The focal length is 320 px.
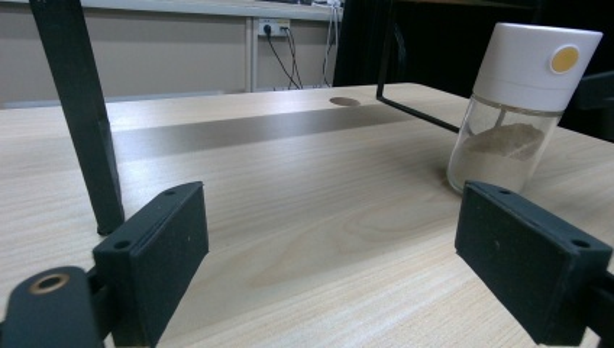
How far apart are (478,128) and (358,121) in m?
0.17

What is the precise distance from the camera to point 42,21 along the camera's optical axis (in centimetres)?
10.7

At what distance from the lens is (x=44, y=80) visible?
1.08 metres

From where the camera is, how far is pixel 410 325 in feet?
0.40

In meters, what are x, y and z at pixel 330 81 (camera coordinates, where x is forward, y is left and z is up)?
(1.624, -0.124, 0.478)

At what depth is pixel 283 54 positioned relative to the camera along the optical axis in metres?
1.43

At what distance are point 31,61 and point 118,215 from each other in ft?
4.23

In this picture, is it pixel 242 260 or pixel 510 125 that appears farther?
pixel 510 125

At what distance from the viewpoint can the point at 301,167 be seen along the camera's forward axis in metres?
0.24

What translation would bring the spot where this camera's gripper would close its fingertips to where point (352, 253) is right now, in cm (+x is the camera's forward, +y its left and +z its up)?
(4.4, -1.3, -3.2)

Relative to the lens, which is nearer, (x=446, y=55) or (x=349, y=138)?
(x=349, y=138)

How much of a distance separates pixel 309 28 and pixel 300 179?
140.2 centimetres

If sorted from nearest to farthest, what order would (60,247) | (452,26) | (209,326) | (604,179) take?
(209,326) → (60,247) → (604,179) → (452,26)

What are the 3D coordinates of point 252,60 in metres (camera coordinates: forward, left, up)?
(1.353, 0.234, 0.492)

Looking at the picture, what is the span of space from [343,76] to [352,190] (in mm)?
1119

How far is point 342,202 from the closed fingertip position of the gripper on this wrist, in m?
0.09

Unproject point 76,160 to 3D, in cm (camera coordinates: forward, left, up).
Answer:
(21.8, 16.2, 1.0)

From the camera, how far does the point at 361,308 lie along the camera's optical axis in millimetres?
129

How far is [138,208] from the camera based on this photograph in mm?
174

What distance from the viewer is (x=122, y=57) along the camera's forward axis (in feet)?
3.65

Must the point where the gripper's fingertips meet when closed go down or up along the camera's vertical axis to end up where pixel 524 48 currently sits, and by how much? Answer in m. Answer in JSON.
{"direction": "up", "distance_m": 0.071}

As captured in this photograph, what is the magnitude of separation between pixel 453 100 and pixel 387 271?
0.42 m

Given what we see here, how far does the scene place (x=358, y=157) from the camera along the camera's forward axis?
263 millimetres

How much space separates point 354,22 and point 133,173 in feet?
3.81

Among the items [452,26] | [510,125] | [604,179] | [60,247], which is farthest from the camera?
[452,26]

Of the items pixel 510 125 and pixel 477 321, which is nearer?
pixel 477 321

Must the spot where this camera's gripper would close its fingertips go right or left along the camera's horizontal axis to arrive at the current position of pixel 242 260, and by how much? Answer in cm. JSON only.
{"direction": "left", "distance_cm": 4.0}
